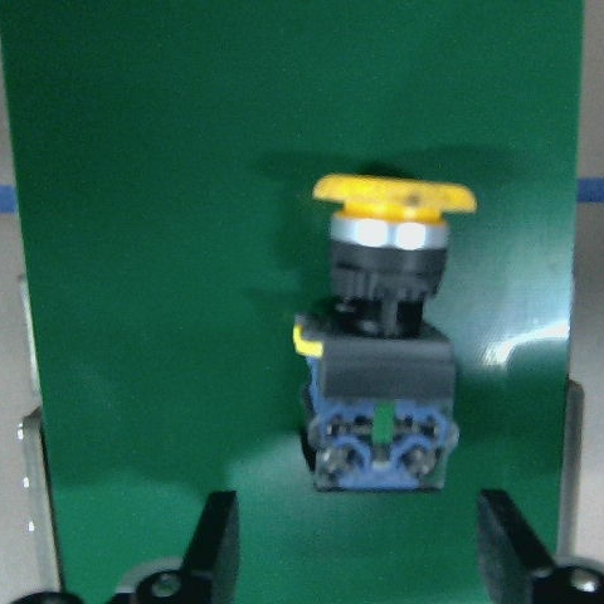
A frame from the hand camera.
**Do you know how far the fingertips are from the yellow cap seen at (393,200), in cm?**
Approx. 8.6 cm.

